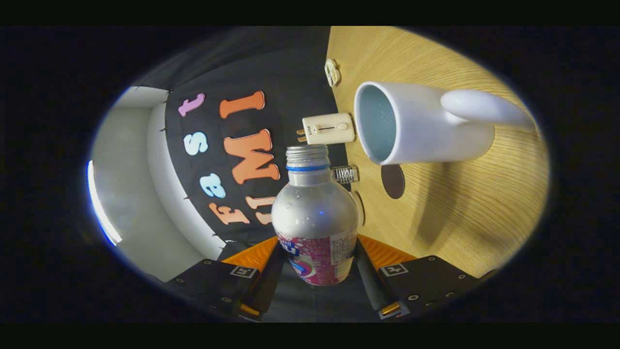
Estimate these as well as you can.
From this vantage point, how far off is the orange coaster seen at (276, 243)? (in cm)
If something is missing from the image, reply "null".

null

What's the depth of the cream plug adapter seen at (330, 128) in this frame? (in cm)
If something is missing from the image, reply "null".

About 51.4 centimeters

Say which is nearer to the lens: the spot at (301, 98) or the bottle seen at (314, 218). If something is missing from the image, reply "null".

The bottle seen at (314, 218)

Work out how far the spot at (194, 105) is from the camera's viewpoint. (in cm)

About 71.5 centimeters

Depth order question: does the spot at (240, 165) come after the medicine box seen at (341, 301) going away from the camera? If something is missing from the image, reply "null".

null

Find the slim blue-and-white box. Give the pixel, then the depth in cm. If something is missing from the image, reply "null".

null

